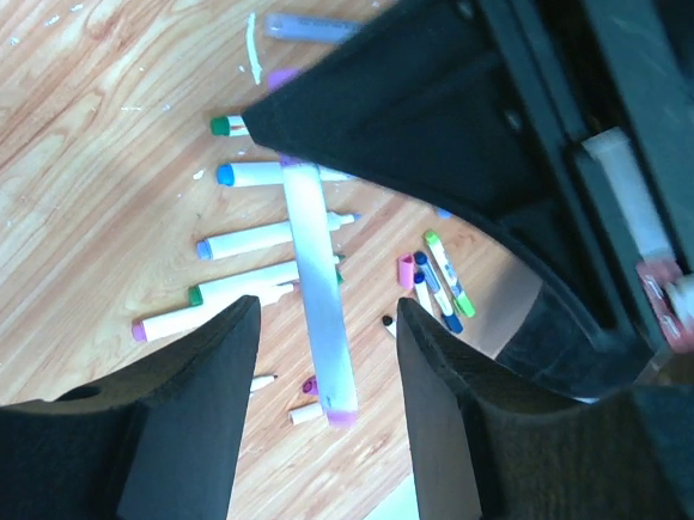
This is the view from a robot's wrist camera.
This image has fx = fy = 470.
**Looking at this photo, what's the depth of pixel <349, 410>, in mm?**
164 mm.

**At what distance from the camera does pixel <245, 502> appear, in mm?**
485 mm.

**What's the distance to pixel <416, 430> from the camera position, in mm?**
112 mm.

**Compute the depth of pixel <421, 227> in camera coordinates. Answer in mm.**
376 mm.

